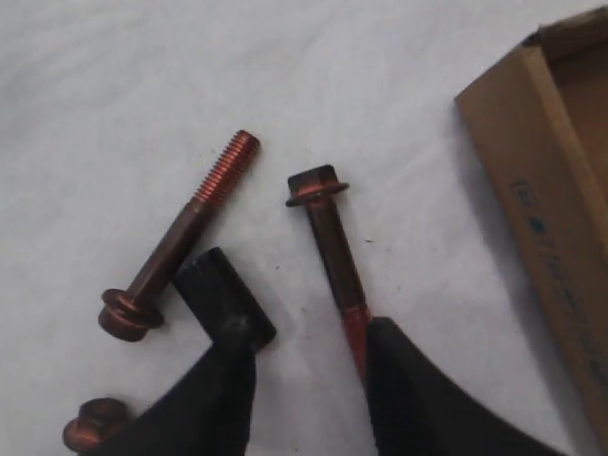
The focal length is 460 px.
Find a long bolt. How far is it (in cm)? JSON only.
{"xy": [181, 237], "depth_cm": 15.2}
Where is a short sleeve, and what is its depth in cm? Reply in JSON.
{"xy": [225, 302], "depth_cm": 14.9}
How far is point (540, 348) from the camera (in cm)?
16.6
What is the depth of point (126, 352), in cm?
16.8
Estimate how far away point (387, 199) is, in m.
0.168
